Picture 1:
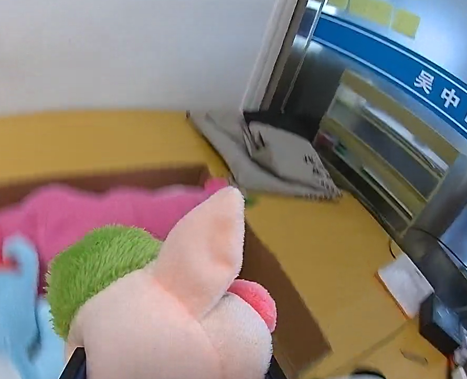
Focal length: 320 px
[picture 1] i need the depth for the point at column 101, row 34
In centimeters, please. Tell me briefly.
About 68.5 cm.
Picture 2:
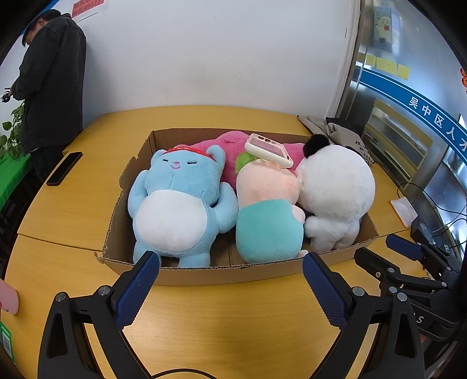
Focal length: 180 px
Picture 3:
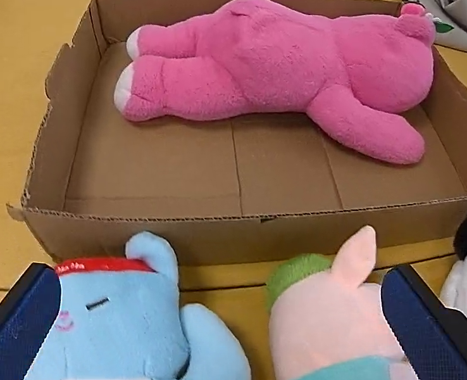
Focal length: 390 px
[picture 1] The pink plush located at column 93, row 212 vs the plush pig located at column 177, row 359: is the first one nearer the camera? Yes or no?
no
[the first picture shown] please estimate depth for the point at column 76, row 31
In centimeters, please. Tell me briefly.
I'd say 64.6 cm.
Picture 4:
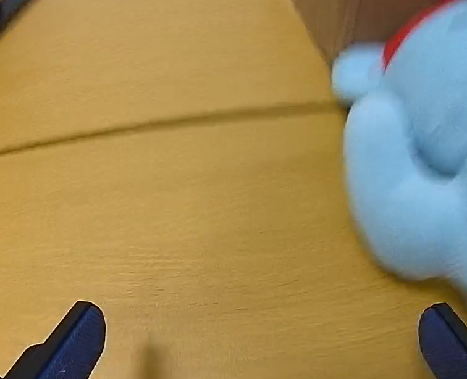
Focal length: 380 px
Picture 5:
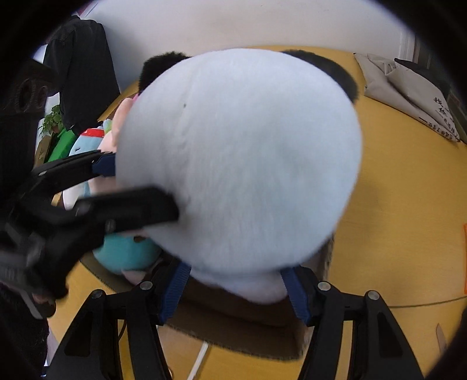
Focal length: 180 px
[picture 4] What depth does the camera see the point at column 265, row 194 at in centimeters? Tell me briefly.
17.9 cm, roughly.
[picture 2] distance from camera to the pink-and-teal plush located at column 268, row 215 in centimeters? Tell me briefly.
The depth is 22.2 cm.
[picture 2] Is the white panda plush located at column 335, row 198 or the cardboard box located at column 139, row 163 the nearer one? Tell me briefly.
Looks like the white panda plush.
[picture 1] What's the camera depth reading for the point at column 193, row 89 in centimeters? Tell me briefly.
Around 91.7 cm.
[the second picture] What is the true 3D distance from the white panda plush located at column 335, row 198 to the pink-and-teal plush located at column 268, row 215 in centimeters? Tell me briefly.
Just about 10.3 cm.
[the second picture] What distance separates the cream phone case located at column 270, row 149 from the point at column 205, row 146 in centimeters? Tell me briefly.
They're about 18.1 cm apart.
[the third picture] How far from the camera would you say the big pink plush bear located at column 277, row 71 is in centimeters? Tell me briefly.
36.5 cm or so.
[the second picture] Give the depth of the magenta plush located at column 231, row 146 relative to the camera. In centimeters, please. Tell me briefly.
Close to 31.6 cm.
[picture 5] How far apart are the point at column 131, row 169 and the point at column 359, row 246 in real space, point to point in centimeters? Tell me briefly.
roughly 22.0 cm
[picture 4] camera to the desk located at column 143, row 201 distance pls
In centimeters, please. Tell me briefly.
Approximately 18.1 cm.
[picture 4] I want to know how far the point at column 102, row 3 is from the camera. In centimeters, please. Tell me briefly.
I'd say 35.8 cm.
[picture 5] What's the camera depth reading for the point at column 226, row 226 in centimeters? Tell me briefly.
I'd say 7.2 cm.
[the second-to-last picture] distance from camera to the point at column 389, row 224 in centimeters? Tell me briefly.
The depth is 12.8 cm.
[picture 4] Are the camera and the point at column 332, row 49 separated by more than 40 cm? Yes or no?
no
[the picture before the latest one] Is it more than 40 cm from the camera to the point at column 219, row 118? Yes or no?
no
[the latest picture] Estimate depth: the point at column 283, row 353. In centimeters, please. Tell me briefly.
Looks like 8.2 cm.
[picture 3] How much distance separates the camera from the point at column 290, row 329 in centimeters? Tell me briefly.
It's roughly 23.8 cm from the lens.
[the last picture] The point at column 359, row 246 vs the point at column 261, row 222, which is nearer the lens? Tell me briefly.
The point at column 261, row 222, by the look of it.
